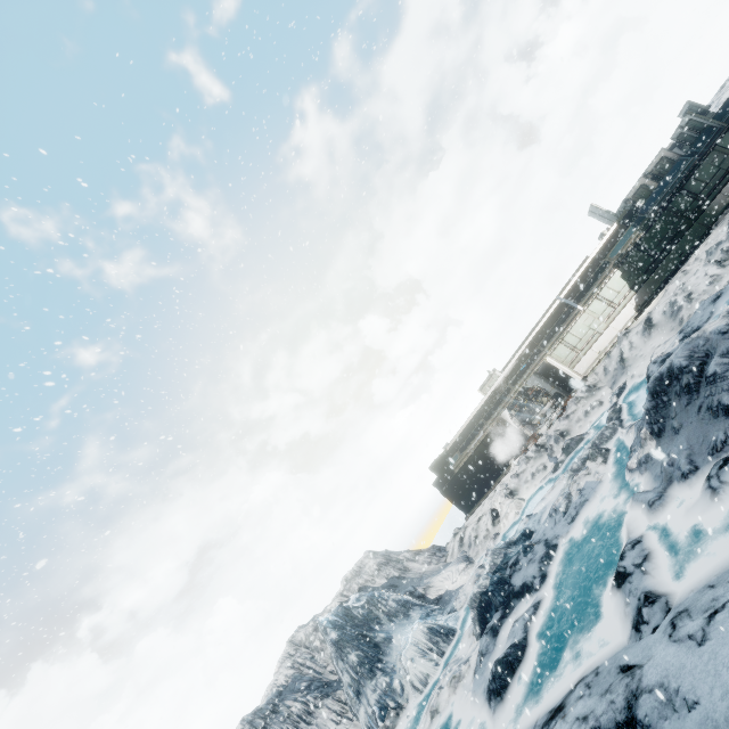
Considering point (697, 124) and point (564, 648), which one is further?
point (697, 124)

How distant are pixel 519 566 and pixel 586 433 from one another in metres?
9.19

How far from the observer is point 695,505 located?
849cm

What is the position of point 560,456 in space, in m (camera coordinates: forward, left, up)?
(20.75, -11.19, -5.22)

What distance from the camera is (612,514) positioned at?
1188 centimetres

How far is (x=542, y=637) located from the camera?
10.8 metres

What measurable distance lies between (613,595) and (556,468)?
12.2m

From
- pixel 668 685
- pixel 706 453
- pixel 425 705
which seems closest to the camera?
pixel 668 685

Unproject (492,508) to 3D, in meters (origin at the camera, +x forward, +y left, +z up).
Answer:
(24.30, -8.54, -9.60)

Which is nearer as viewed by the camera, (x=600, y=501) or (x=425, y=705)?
(x=600, y=501)

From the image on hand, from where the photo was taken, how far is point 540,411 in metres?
32.8

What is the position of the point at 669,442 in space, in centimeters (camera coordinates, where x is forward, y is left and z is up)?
(1073, -897, -230)

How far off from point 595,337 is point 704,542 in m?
19.5

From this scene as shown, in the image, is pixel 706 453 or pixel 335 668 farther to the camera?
pixel 335 668

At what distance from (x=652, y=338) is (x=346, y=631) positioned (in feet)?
78.5

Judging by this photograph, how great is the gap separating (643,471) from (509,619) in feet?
22.6

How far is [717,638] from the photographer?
18.0 ft

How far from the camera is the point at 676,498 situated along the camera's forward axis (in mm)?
9336

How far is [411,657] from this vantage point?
657 inches

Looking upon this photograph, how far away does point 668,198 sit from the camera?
22.3 meters

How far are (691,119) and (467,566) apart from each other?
29996 millimetres

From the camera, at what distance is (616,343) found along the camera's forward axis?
24.1m

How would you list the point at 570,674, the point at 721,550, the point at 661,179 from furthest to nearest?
the point at 661,179 → the point at 570,674 → the point at 721,550
